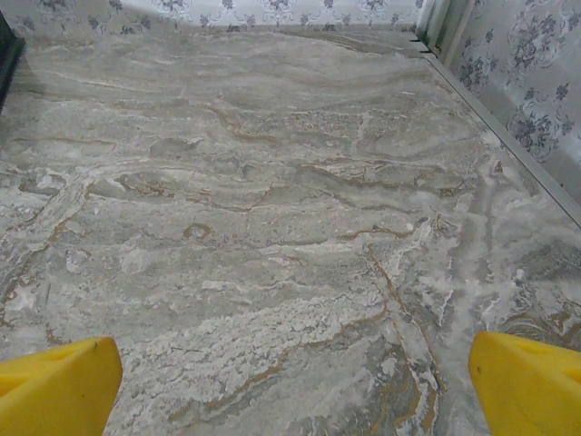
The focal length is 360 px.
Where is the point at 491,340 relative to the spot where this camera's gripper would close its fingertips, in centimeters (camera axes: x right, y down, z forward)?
(4.8, -0.6, -0.7)

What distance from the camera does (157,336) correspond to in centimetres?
16.0

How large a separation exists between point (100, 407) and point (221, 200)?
0.466 feet

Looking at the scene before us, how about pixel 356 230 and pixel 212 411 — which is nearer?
pixel 212 411

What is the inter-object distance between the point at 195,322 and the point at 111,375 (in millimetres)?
74

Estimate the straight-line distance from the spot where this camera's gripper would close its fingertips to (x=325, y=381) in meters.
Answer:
0.069

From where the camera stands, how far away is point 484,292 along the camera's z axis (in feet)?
0.608

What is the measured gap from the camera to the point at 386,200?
22.5 cm

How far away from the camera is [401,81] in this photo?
328mm

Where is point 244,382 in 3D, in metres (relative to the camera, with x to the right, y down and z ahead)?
(-0.020, 0.069, 0.149)

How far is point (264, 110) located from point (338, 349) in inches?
7.61

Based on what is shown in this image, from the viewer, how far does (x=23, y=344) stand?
153 millimetres

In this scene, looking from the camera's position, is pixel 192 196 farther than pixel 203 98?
No

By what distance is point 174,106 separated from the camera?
0.909 ft

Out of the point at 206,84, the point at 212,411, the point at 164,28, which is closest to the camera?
the point at 212,411

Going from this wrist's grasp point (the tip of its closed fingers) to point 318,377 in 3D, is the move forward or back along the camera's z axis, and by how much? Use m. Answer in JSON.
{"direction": "forward", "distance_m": 0.059}

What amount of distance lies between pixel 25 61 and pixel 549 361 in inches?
15.97

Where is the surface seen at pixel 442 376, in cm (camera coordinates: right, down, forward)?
(6.7, 7.0, 15.6)

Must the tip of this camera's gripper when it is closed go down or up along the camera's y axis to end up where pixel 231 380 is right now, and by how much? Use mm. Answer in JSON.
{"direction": "down", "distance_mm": 33}

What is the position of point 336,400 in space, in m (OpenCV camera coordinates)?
(0.019, 0.076, 0.147)

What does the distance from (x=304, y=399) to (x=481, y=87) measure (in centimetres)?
40.2

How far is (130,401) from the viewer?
5.58 inches

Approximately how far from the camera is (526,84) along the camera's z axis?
0.345 metres

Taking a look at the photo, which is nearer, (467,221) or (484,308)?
(484,308)

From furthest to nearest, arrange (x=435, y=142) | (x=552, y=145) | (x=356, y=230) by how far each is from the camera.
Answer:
(x=552, y=145) > (x=435, y=142) > (x=356, y=230)

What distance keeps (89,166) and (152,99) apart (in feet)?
0.276

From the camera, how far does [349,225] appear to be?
210 mm
